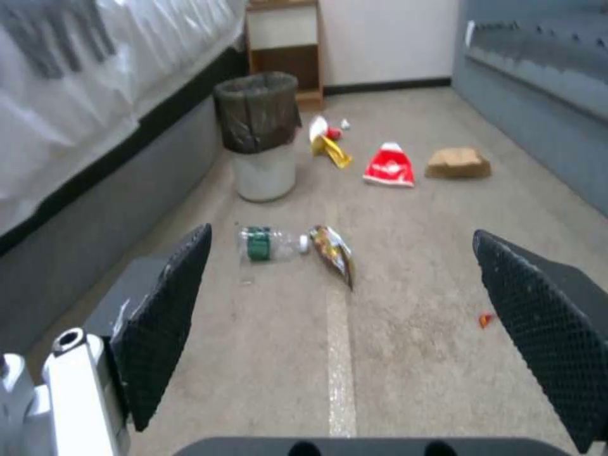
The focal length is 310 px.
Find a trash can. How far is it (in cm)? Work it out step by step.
Location: (260, 122)
Edges: (224, 144), (295, 131)
Span in the image = √((295 − 224)² + (144 − 131)²) = 72 px
Real span ≈ 21.7 cm
Depth = focal length × real span / span in the image = 310 × 21.7 / 72 = 93.4 cm
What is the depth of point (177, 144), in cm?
100.5
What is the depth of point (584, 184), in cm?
82.9
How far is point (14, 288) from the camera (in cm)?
54.6
